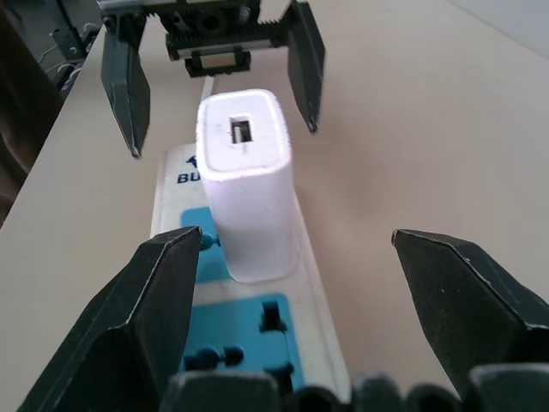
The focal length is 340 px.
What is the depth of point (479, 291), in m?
0.07
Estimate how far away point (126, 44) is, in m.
0.15
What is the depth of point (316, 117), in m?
0.14
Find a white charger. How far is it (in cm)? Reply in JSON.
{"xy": [243, 139], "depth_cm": 9.7}
